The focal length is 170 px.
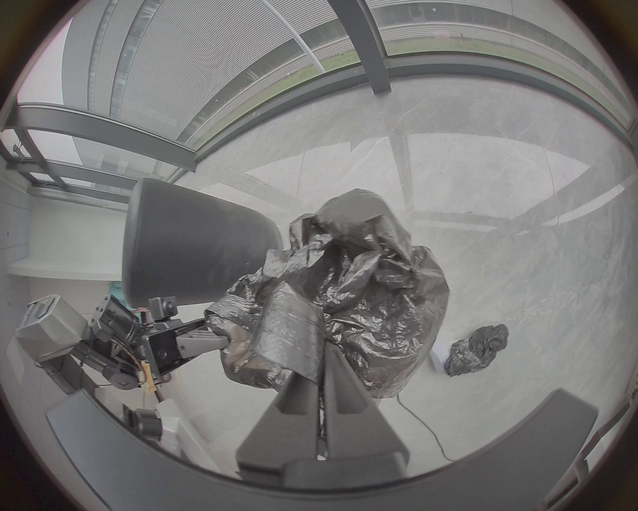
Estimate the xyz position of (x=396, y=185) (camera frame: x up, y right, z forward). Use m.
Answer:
(0.186, 0.205, 0.411)

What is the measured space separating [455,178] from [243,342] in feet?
1.758

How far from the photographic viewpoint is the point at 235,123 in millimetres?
783

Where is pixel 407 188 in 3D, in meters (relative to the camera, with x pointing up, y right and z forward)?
(0.173, 0.230, 0.396)

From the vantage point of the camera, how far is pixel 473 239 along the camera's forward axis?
0.312 metres

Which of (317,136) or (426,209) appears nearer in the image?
(426,209)

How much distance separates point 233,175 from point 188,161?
2.296ft

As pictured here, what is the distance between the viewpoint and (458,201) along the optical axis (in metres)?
0.330

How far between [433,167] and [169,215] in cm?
61.2

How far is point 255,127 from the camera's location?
76.0 cm

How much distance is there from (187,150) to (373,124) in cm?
137.3

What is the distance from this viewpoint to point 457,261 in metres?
0.332

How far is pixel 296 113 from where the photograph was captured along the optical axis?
61.6cm

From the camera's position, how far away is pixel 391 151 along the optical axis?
0.417 metres

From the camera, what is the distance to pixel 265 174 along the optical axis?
664 mm

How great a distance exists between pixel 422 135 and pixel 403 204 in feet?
0.715

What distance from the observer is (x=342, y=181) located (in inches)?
19.30

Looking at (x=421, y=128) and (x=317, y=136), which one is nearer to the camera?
(x=421, y=128)

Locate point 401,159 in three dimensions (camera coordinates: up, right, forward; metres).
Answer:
(0.264, 0.228, 0.403)

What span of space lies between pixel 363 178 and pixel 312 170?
0.183 metres

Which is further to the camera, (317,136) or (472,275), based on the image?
(317,136)
